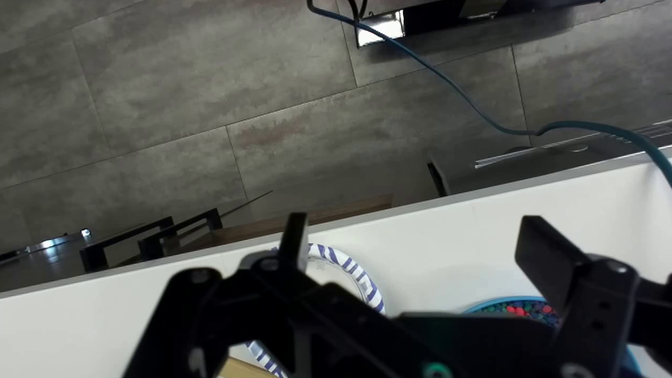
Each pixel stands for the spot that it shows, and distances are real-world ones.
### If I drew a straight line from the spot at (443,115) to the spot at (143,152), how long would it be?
3.4 feet

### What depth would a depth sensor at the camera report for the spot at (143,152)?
4.5 feet

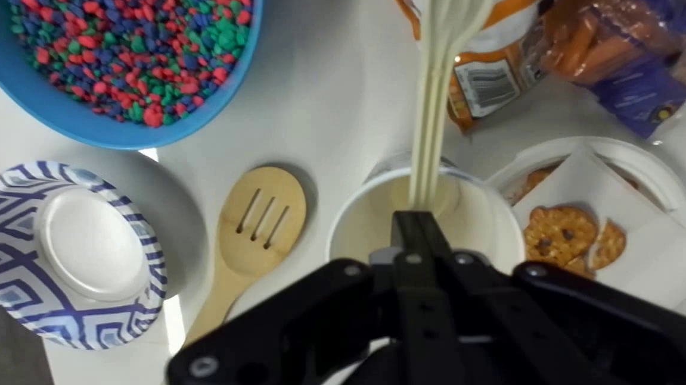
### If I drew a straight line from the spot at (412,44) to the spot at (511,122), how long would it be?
0.3 feet

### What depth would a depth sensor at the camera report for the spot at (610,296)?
0.4 feet

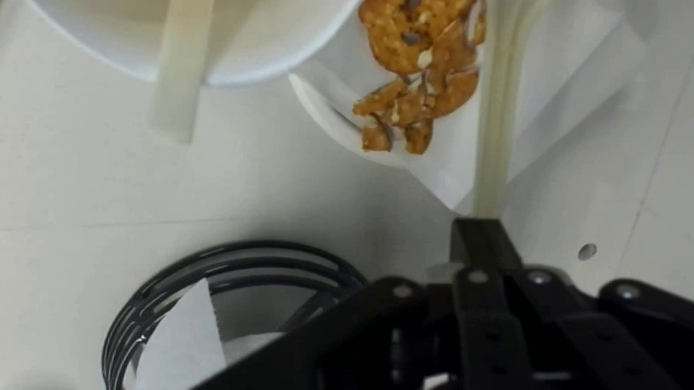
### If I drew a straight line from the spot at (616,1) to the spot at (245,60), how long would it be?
0.7 feet

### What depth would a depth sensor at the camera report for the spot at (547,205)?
1.1 feet

